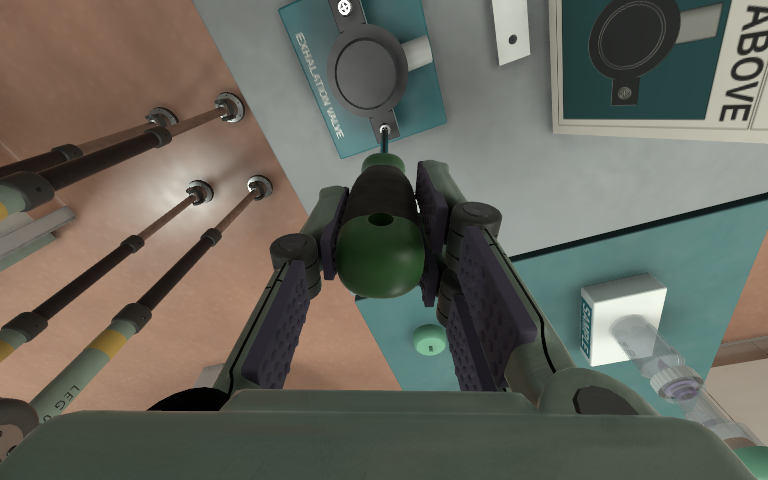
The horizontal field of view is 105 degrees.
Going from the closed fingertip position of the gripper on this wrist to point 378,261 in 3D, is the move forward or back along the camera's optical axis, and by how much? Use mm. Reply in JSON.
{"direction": "back", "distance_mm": 34}

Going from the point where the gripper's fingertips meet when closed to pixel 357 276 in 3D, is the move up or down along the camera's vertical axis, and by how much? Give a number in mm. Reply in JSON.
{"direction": "down", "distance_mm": 20}

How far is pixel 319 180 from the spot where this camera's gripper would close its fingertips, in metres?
0.24

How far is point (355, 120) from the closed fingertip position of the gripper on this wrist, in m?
0.21

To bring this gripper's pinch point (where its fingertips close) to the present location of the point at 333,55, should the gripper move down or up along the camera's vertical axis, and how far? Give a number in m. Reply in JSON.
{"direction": "up", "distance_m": 0.141}

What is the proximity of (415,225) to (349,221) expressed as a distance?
2.4cm

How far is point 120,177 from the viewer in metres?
1.20

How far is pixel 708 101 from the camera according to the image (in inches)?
8.01

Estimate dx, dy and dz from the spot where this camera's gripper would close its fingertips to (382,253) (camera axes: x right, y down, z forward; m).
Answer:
(0.000, 0.012, -0.035)

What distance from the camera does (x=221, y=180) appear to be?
119.8 centimetres

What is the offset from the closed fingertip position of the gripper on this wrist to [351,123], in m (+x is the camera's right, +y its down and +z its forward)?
(-0.033, -0.113, 0.178)

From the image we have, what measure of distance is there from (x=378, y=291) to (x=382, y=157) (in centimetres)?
9.1

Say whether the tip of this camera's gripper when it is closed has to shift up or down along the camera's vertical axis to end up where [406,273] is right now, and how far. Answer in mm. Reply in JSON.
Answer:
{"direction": "down", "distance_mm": 19}

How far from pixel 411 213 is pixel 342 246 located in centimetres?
3.0

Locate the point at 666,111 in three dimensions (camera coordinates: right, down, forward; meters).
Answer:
(0.214, -0.097, 0.225)

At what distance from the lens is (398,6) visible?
0.26 metres

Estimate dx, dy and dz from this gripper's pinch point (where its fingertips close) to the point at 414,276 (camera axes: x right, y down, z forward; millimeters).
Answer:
(12, 20, -27)

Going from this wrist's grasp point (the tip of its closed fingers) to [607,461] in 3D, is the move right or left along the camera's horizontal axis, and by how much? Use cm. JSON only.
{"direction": "right", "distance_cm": 2.5}

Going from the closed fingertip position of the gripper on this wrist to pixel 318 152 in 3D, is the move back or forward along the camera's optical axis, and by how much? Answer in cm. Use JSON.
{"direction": "forward", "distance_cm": 20.0}

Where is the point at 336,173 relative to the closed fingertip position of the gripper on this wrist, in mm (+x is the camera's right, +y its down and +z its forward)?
(-54, -69, 213)
